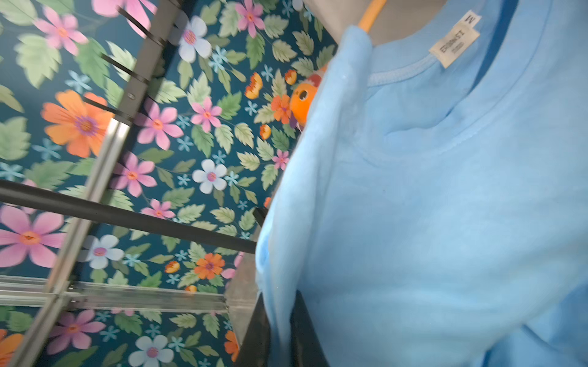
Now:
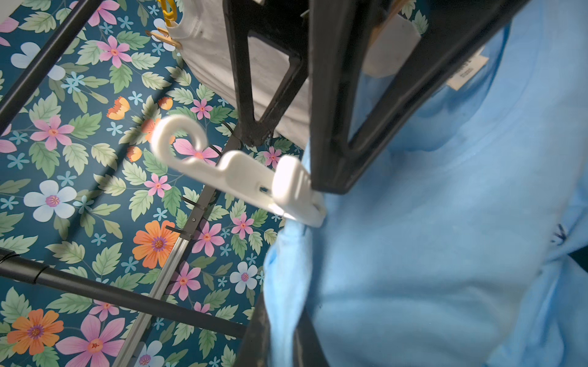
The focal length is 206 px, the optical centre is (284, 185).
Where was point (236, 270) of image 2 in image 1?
[200, 168]
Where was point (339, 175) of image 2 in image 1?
moved
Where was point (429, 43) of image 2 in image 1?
moved
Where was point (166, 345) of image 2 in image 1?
[123, 239]
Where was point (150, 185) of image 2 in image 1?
[46, 29]
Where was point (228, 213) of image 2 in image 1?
[185, 95]
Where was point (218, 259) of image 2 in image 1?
[176, 153]
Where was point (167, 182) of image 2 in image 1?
[78, 28]
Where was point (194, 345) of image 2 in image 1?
[156, 240]
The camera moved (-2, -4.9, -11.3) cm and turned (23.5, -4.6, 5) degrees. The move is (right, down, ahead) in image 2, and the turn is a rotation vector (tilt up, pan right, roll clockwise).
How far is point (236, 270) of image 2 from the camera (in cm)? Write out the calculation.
Match in image 1: (200, 168)
Lens distortion: small
Without the rotation = (200, 168) rotated by (-23.5, 4.6, -5) degrees = (217, 261)
Disparity in x = 217 - 236 = -19 px
Pixels from centre = 217 - 284 = -67 px
Depth = (focal length * move right - pixels from centre * move ahead) / disparity = (206 * (-2) - (-67) * (-11.3)) / (-19) = (-412 - 757.1) / (-19) = -1169.1 / (-19) = 61.5 cm
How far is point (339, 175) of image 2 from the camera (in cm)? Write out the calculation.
Match in image 1: it moved, so can't triangulate
Depth by eye ≈ 7.6 cm
